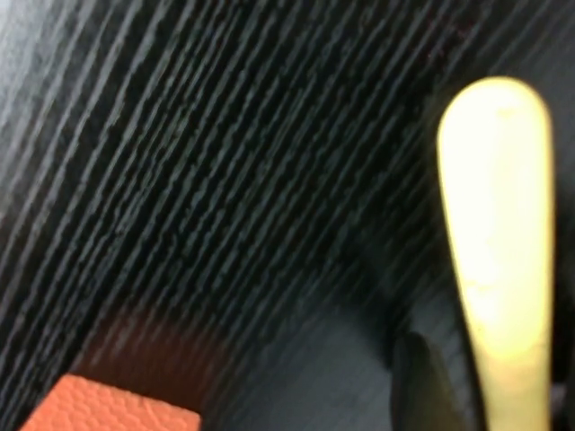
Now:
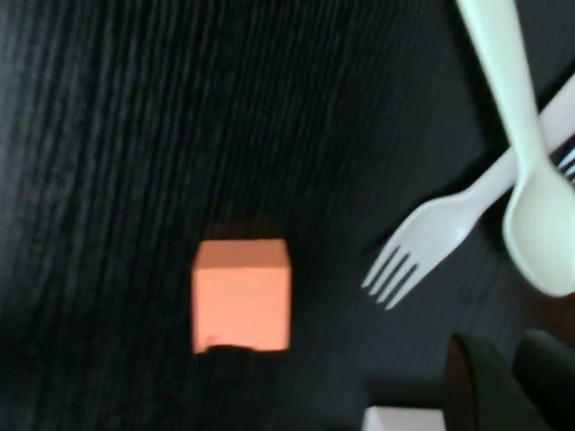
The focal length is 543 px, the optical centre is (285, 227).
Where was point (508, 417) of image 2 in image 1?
on the gripper
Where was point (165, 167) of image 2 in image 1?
[28, 241]
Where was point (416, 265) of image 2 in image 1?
out of view
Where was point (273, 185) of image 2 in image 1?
[207, 327]
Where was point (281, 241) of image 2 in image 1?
[193, 421]
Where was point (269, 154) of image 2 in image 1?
[216, 277]
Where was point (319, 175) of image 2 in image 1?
[292, 336]
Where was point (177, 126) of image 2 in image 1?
[64, 180]
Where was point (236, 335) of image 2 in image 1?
out of view
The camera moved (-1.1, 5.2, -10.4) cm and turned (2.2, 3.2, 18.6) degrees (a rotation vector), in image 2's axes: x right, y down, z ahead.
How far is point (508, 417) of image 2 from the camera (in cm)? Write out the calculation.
Match in image 1: it moves with the camera, so can't triangulate
Depth by eye ≈ 8.3 cm
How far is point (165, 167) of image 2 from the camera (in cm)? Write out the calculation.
Match in image 1: (28, 241)
Lens distortion: small
With the camera's turn undone = (28, 241) rotated by (-2.2, -3.2, -18.6) degrees = (11, 351)
Parallax in y = 351 - 167 = 184 px
Pixels from centre = 351 - 227 = 124 px
Depth = (focal length × move down - pixels from centre × move ahead) / parallax = (543 × 5.2 - 124 × (-10.4)) / 184 = (2823.6 - (-1289.6)) / 184 = 4113.2 / 184 = 22.4 cm
